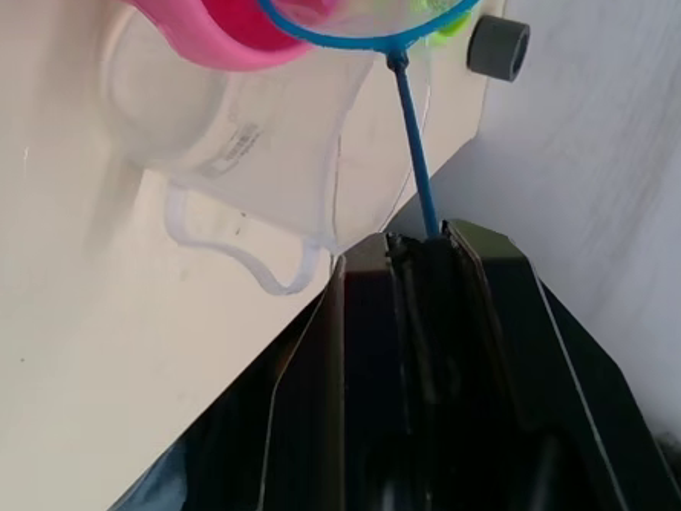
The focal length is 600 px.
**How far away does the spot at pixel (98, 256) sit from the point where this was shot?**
28.0 centimeters

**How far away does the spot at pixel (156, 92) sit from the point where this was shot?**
24.9 centimeters

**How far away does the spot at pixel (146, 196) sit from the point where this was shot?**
29.0 centimeters

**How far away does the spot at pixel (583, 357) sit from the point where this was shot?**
6.3 centimeters

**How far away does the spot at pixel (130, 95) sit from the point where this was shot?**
24.9 centimeters

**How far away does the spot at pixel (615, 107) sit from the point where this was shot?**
72.6 centimeters

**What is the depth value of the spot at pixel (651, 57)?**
67.2 centimeters

